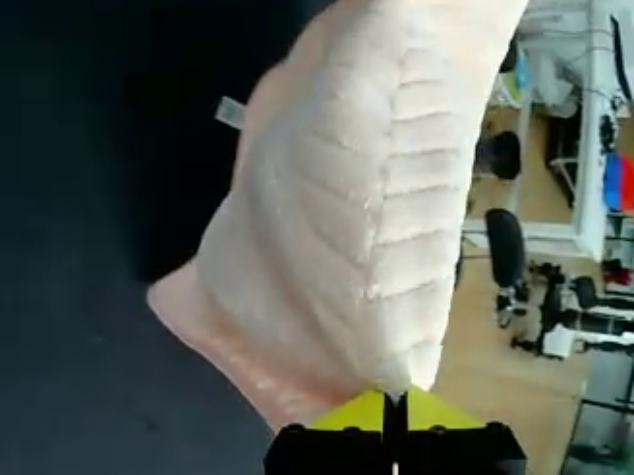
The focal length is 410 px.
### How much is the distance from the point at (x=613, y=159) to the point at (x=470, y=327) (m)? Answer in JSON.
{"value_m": 1.10}

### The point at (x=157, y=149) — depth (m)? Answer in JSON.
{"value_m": 0.41}

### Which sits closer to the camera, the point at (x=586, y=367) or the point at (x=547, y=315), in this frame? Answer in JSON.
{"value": "point at (x=547, y=315)"}

